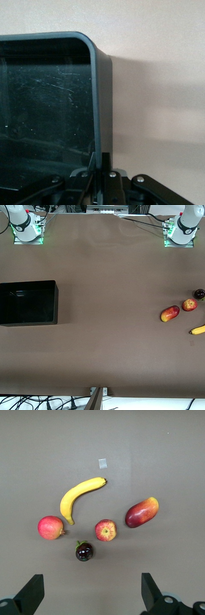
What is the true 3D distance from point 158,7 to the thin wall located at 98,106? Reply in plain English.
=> It comes to 13.5 centimetres.
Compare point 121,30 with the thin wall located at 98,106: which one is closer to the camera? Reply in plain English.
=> The closer one is the thin wall located at 98,106.
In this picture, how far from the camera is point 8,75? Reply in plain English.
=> I'd say 21.6 centimetres.
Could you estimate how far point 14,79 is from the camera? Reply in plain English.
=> 21.5 centimetres.
